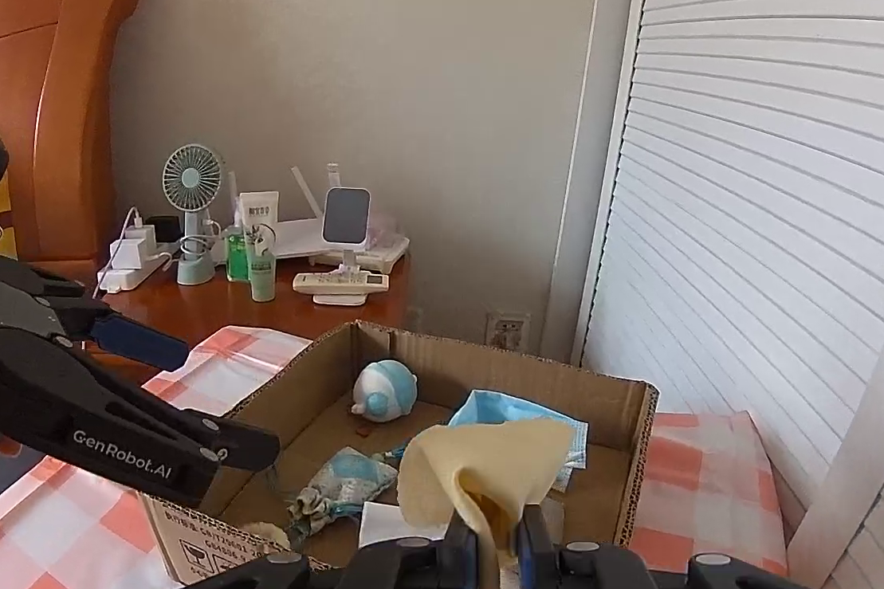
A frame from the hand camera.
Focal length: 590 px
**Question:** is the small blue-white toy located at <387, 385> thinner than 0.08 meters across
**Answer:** Yes

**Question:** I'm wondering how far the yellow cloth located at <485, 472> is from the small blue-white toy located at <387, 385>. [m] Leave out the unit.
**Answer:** 0.309

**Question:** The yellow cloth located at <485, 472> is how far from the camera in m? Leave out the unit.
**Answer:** 0.139

